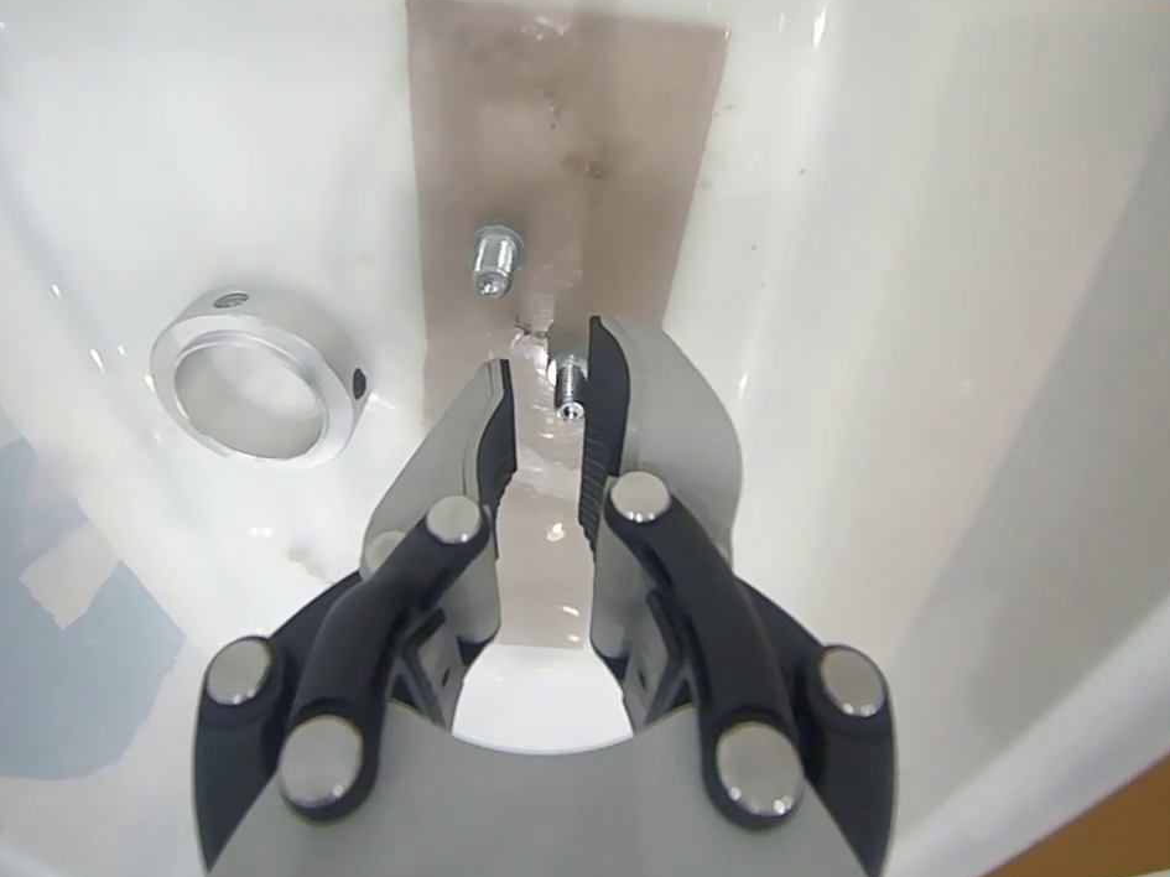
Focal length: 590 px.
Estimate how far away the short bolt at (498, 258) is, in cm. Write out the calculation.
Real size ≈ 1.7 cm
Edges: (498, 223), (498, 297)
Apparent size = 297 - 223 = 74 px
Distance = focal length * real size / apparent size = 590 * 1.7 / 74 = 13.6 cm
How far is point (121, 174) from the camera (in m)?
0.124
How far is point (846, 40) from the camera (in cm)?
11.1
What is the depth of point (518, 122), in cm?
11.9
